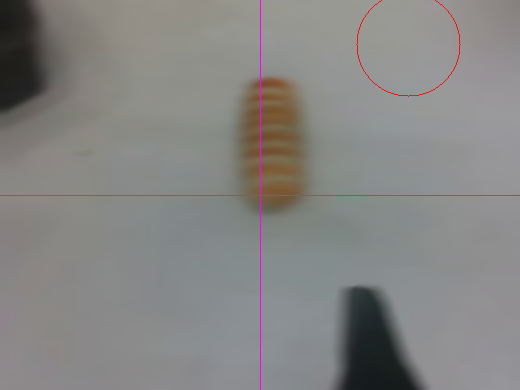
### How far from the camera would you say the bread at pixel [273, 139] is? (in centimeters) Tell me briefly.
I'd estimate 48.3 centimetres.

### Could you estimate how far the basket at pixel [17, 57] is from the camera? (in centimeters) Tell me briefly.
The depth is 51.1 centimetres.

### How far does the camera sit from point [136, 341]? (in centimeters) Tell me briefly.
Its depth is about 43.7 centimetres.

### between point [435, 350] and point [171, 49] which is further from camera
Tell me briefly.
Point [171, 49] is more distant.

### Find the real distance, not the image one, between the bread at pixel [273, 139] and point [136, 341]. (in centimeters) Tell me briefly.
Somewhere around 22.5 centimetres.

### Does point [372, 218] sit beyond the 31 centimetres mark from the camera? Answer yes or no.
yes

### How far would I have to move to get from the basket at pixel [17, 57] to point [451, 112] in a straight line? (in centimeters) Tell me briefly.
46.4 centimetres

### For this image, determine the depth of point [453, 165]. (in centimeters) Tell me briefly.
Looks like 51.8 centimetres.

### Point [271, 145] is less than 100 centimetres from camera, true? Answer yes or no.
yes

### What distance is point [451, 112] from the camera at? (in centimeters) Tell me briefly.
55.0 centimetres.

